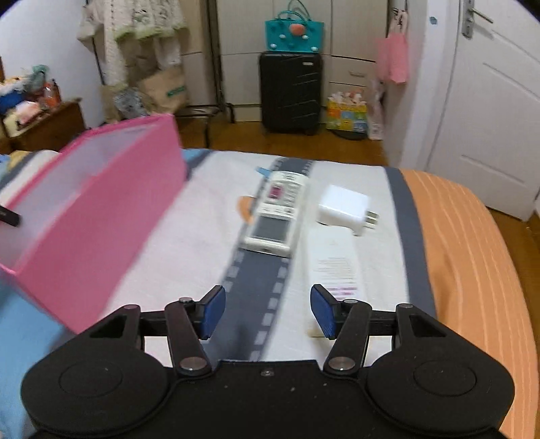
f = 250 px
Q1. Which one is deeper in the image, point (212,108) or point (309,42)?
A1. point (212,108)

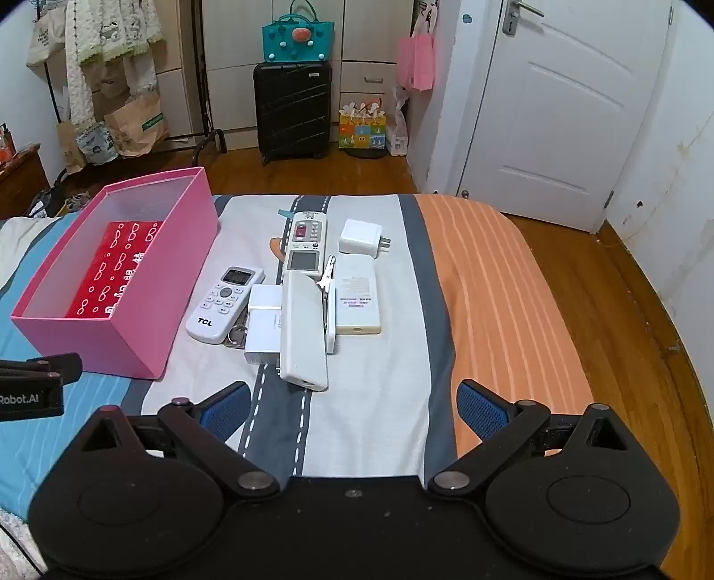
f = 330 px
Q2. Which one is deeper in the image, point (558,76) or point (487,195)?
A2. point (487,195)

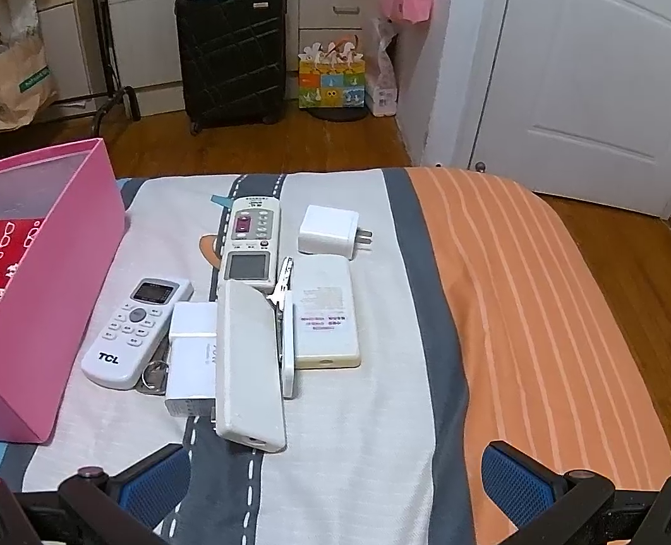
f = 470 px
Q3. Which one is deeper in the image, point (560,114) or point (103,508)?
A3. point (560,114)

